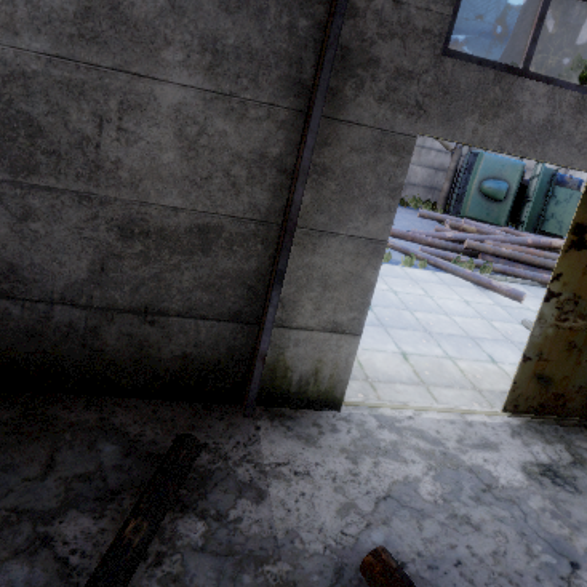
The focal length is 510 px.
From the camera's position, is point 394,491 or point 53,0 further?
point 394,491

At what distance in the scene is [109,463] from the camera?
565 cm

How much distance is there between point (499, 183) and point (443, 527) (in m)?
16.9

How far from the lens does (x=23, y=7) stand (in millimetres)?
4622

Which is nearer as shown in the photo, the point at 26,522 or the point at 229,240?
the point at 26,522

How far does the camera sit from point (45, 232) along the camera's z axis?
5586mm

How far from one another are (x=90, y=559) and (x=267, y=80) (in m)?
4.74

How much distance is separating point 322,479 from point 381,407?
1858mm

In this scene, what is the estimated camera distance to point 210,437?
20.7 ft

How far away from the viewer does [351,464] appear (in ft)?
21.1

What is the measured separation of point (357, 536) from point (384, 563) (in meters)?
0.65

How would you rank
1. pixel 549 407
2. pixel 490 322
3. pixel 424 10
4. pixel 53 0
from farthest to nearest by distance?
pixel 490 322, pixel 549 407, pixel 424 10, pixel 53 0

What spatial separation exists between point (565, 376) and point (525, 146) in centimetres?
395

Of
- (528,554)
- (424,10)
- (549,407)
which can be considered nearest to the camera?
(424,10)

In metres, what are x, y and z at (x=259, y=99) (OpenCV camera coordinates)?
(-0.36, -2.13, 5.36)

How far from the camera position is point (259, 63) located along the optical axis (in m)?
5.19

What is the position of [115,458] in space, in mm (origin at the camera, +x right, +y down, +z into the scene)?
(-1853, 1673, 5726)

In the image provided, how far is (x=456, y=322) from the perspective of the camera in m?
11.6

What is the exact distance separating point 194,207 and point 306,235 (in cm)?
136

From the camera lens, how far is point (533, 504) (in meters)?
6.47

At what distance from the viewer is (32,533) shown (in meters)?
4.78

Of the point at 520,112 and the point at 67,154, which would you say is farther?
the point at 520,112

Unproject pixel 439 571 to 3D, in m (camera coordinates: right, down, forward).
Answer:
(1.42, 2.63, 5.31)
